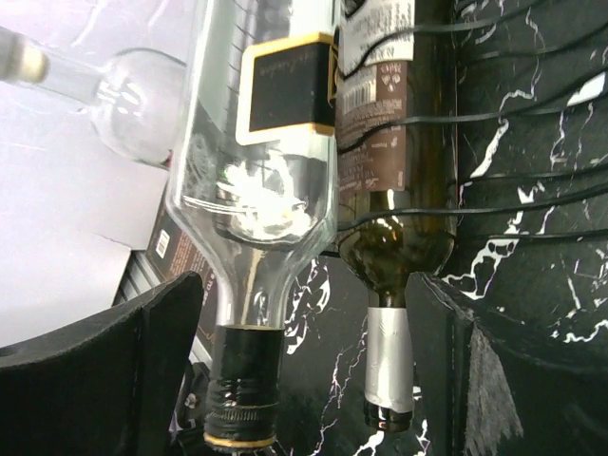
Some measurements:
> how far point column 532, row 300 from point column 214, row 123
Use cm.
approx 20.3 centimeters
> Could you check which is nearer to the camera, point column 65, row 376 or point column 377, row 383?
Point column 65, row 376 is in front.
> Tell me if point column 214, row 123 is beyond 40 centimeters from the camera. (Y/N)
N
